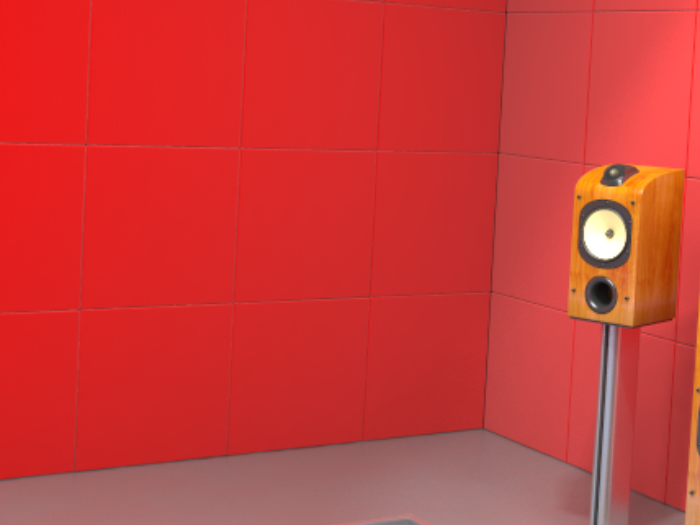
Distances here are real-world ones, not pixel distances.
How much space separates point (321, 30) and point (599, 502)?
182cm

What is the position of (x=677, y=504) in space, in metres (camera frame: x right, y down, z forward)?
(0.99, 0.73, 4.35)

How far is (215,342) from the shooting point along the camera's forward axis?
4.72m

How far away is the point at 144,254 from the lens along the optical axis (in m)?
4.56

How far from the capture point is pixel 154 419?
4.66 m

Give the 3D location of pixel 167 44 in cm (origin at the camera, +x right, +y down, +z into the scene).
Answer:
(-56, -67, 450)

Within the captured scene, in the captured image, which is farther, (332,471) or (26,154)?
(332,471)

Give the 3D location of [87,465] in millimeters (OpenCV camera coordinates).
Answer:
(-797, 616, 4574)

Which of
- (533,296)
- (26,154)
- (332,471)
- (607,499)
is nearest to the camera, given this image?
(607,499)

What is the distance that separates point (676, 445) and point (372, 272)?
3.97 ft

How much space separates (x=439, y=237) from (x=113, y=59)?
132 centimetres

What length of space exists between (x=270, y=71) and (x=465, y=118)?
2.51 ft

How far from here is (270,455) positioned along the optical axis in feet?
15.8

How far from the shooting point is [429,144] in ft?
16.4

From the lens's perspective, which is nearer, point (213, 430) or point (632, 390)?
point (632, 390)

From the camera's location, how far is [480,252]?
516 cm

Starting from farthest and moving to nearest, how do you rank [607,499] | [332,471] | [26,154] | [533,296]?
[533,296] → [332,471] → [26,154] → [607,499]

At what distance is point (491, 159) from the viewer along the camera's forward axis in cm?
513

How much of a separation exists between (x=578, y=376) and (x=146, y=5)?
1.82 metres

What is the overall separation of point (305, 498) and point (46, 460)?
2.62 ft

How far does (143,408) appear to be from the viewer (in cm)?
463

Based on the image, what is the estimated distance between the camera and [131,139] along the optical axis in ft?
14.7

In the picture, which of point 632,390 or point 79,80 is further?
point 79,80
